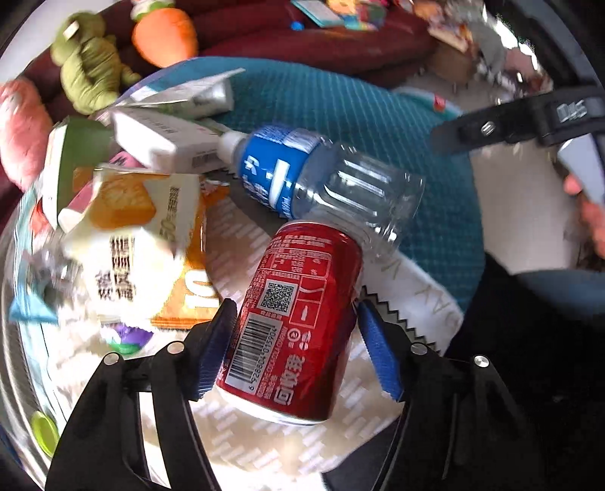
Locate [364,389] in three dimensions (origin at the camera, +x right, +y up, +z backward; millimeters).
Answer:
(41, -88, -118)

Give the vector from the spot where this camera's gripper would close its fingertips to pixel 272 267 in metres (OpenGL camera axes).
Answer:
(-0.011, 0.025, 0.025)

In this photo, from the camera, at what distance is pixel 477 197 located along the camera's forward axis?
0.21 metres

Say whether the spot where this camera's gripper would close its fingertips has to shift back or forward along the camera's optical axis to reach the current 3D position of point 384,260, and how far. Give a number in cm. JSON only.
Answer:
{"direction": "forward", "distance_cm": 2.7}

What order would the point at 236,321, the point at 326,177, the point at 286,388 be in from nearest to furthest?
the point at 286,388 → the point at 236,321 → the point at 326,177

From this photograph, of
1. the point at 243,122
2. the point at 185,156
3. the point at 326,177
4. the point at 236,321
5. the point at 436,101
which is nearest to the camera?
the point at 236,321

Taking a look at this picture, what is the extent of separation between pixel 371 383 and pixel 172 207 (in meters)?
0.15

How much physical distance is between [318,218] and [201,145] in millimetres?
110

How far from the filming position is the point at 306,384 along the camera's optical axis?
0.256 ft

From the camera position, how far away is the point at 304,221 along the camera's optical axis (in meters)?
0.12

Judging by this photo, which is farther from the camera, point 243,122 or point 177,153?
point 243,122

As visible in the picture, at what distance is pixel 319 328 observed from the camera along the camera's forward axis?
89mm

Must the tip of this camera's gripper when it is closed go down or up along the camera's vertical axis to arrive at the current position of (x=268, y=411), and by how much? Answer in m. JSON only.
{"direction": "down", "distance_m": 0.029}

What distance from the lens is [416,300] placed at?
0.14 m

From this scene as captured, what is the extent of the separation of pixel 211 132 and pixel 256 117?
0.09 metres

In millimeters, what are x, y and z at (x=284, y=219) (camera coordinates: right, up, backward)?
(-9, 19, -175)

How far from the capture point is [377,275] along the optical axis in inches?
6.03

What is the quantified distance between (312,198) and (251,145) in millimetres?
51

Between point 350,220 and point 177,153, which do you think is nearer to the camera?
point 350,220

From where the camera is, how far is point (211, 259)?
161mm

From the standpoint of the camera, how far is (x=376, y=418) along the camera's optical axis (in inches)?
4.25

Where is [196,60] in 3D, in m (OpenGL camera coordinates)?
(-0.245, 0.452, -0.403)

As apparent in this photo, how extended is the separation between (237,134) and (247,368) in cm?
16.4

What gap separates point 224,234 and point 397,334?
0.444 ft

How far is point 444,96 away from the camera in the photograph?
4.384 ft

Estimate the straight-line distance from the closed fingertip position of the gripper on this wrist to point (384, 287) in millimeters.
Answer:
63

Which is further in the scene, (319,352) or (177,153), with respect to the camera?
(177,153)
